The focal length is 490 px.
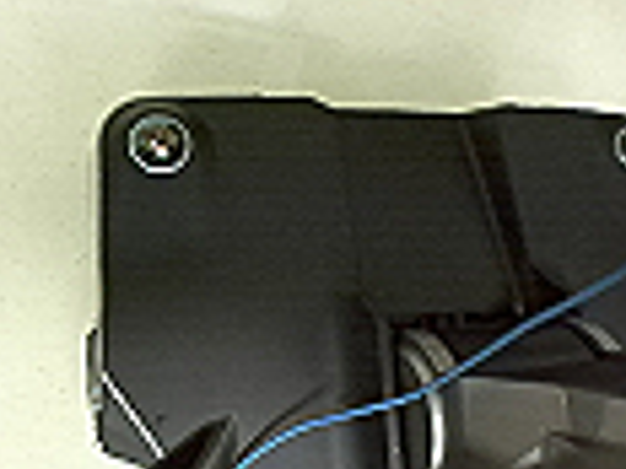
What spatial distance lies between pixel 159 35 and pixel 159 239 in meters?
0.46

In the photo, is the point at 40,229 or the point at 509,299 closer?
the point at 509,299

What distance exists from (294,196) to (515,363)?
0.762 ft

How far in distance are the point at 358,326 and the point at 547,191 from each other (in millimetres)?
274

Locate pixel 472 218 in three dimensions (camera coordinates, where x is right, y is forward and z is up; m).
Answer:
(0.175, 0.543, 0.018)

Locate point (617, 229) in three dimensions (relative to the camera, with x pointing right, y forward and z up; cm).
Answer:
(34.4, 55.7, 0.6)

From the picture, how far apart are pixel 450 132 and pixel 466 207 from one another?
0.316ft

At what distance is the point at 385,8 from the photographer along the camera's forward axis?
0.84m

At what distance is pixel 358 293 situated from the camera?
443 millimetres

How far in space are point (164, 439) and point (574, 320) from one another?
354 mm

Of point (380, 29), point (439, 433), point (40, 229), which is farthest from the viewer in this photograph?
point (380, 29)

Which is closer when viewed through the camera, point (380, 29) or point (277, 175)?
point (277, 175)

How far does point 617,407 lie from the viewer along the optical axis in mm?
244

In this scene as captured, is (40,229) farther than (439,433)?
Yes

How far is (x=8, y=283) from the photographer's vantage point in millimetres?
651

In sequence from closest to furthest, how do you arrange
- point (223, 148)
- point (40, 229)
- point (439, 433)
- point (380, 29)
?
point (439, 433) → point (223, 148) → point (40, 229) → point (380, 29)

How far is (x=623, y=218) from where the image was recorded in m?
0.56

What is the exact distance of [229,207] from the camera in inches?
17.43

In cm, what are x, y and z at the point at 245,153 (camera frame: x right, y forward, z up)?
(-6.3, 45.9, 7.6)

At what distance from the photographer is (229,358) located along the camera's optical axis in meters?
0.41

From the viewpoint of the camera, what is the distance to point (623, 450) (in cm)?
24.2

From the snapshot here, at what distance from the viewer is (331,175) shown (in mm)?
472

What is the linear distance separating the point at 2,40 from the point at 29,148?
0.521 ft
